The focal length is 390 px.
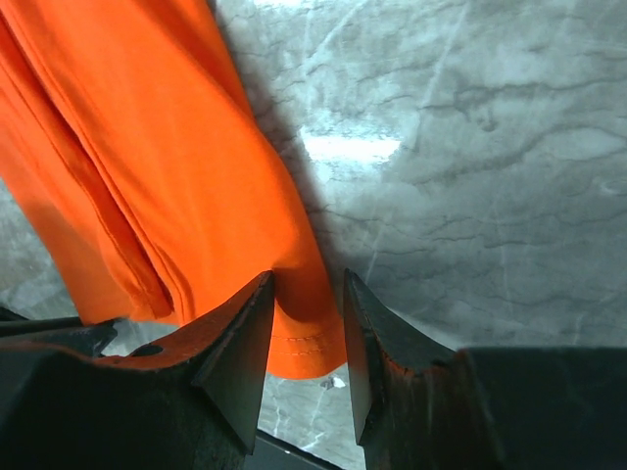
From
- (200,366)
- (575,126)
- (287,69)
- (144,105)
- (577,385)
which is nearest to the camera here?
(577,385)

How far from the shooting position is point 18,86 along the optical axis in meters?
0.18

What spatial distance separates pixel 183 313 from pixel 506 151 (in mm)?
178

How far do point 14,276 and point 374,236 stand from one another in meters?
0.39

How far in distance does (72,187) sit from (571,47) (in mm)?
220

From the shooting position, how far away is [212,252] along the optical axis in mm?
177

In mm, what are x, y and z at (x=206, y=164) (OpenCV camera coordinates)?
(-45, -27, 151)

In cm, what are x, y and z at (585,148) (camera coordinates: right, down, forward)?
(6.4, -2.1, 9.3)

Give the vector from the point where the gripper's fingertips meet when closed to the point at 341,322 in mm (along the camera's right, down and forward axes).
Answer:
(14, 19, 11)

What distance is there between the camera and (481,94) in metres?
0.10

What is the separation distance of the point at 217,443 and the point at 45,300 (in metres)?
0.35

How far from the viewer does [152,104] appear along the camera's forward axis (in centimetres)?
15.0

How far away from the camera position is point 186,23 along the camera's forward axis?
0.13 m

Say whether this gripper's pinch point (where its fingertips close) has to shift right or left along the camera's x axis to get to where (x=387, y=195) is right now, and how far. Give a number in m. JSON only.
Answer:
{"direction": "right", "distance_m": 0.027}

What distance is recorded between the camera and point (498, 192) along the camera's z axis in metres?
0.11

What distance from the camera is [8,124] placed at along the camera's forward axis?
0.21 meters

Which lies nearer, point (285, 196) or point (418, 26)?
point (418, 26)

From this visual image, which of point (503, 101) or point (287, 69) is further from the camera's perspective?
point (287, 69)

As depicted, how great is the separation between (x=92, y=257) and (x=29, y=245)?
0.369ft

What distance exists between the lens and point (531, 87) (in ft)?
0.30

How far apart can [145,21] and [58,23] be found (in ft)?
0.19

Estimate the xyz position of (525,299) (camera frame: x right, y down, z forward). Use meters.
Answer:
(0.063, 0.020, 0.118)

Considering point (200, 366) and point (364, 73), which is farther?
point (364, 73)

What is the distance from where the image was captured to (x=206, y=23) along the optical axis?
125 mm

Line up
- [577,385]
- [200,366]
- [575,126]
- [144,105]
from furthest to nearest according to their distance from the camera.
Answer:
[144,105]
[575,126]
[200,366]
[577,385]

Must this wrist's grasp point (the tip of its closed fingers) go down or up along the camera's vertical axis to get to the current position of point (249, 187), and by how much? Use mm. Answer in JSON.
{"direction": "up", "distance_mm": 35}

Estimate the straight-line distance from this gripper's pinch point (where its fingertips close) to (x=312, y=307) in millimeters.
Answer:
12
